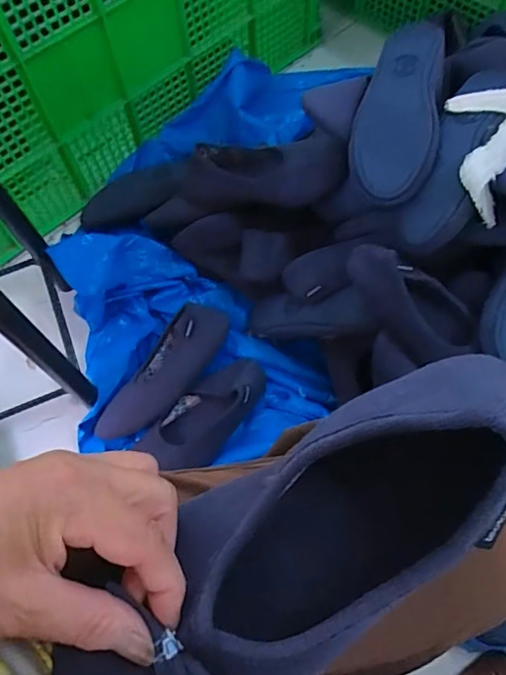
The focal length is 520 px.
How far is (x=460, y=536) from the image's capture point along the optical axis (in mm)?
195

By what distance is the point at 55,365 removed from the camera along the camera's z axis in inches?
24.70

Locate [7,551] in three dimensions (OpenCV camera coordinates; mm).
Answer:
(-95, 83, 200)

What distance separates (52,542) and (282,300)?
59.3cm

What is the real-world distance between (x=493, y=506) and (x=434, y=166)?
1.712ft

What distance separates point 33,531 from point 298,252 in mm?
615

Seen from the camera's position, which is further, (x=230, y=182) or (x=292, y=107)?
(x=292, y=107)

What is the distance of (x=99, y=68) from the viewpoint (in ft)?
2.71

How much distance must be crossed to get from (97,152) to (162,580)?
2.973 ft

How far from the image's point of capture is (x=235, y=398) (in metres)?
0.73

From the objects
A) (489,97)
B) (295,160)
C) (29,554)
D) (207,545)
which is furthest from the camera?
(295,160)

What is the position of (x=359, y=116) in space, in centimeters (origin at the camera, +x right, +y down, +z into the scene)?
(13.5, -27.9, 65.3)

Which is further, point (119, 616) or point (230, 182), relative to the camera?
point (230, 182)

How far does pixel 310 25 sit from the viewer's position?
110.8cm

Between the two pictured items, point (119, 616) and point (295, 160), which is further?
point (295, 160)

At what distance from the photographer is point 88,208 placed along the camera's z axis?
0.98 m

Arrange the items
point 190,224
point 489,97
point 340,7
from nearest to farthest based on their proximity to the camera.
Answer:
point 489,97, point 190,224, point 340,7

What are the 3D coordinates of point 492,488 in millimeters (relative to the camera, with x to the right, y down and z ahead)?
(88, 56, 190)

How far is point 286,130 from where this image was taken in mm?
1058

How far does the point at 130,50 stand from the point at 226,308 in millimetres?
448

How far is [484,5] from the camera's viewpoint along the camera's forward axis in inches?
37.96

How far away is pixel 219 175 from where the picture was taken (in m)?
0.79

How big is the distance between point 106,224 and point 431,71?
57.6 cm
